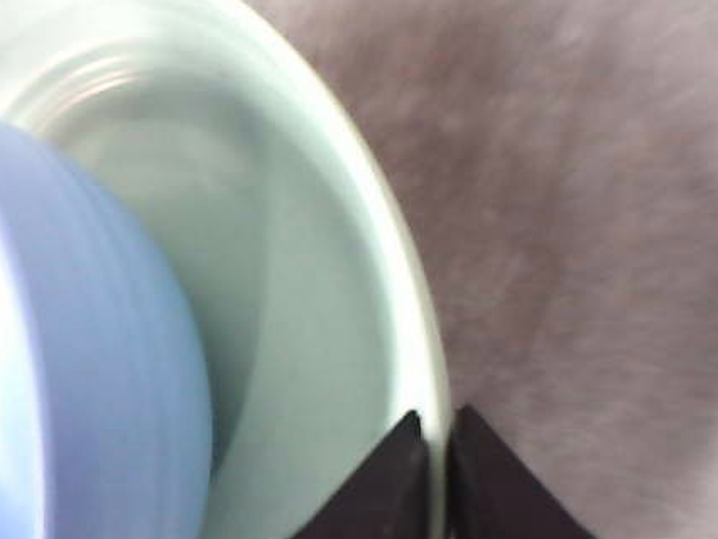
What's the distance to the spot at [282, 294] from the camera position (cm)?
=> 15.7 centimetres
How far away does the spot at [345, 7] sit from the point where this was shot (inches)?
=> 10.7 inches
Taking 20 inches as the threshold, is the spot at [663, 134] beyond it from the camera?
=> Nope
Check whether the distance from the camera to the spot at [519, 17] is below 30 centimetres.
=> Yep
